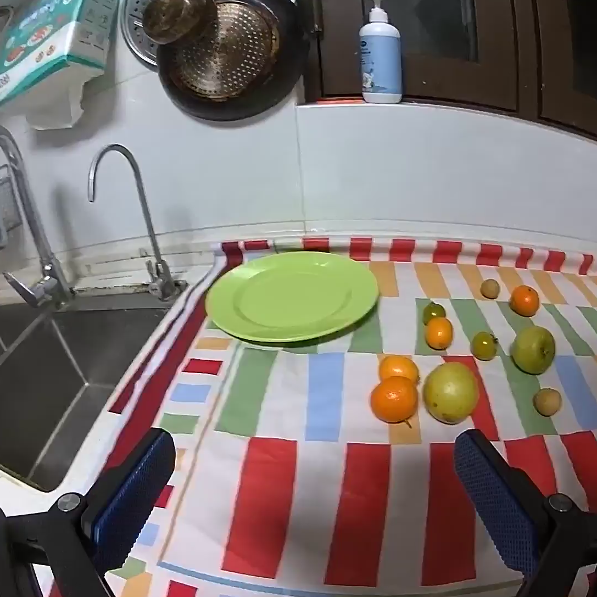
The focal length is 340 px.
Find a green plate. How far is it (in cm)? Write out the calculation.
Location: (283, 297)
Edge pixels: (206, 305), (377, 288)
Apparent size = √((377 − 206)² + (305 − 288)²) = 172 px
True size ≈ 21.8 cm
Depth = focal length × true size ÷ apparent size = 340 × 21.8 ÷ 172 = 43.1 cm
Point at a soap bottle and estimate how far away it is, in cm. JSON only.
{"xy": [380, 65], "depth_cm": 35.9}
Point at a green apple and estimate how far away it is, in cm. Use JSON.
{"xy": [533, 352], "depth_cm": 28.4}
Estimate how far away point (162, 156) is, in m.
0.461
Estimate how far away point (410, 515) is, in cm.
20.8
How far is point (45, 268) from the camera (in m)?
0.488
